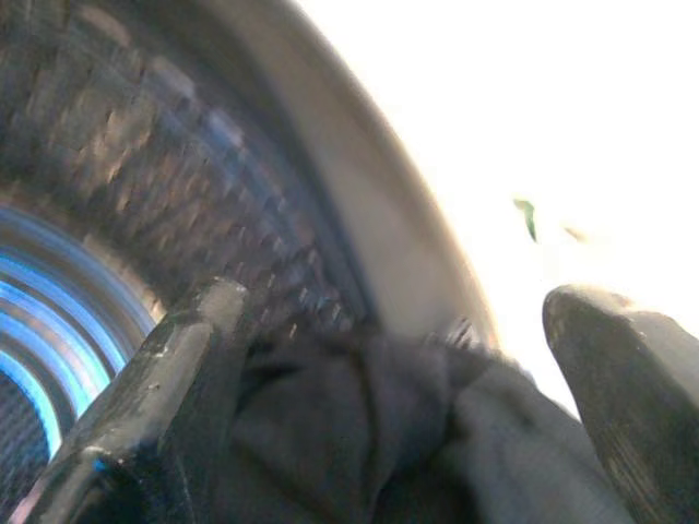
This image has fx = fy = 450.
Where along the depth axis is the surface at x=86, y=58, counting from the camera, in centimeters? ~34.4 cm
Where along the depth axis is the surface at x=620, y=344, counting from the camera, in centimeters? ~7.4 cm
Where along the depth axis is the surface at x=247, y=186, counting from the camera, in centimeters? ~38.8 cm
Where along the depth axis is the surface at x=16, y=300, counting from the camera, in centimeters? ~52.4 cm
